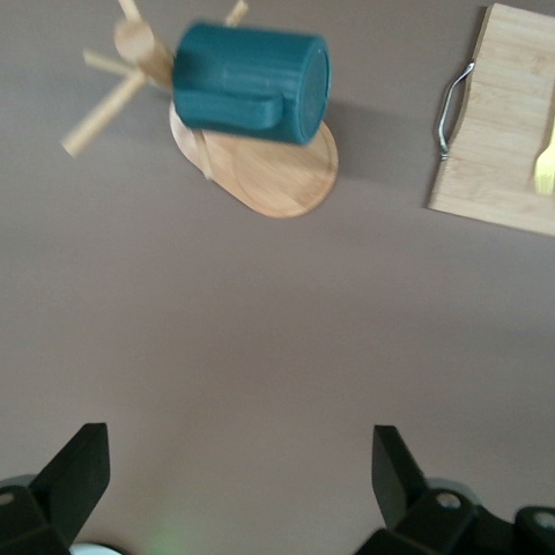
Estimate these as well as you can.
Input: How much up-down offset separates the cup near (256, 83) from the TCP's approach line in the tool frame?
a) 18.3 centimetres up
b) 18.3 centimetres down
Output: a) 18.3 centimetres up
Input: How far forward along the gripper's axis does the cup near (256, 83) sit relative to the gripper's fingertips?
a) 24.4 centimetres
b) 9.4 centimetres
c) 15.1 centimetres
Output: c) 15.1 centimetres
Input: What lateral offset separates the cup near (256, 83) from the gripper's fingertips?
Output: 0.2 centimetres right
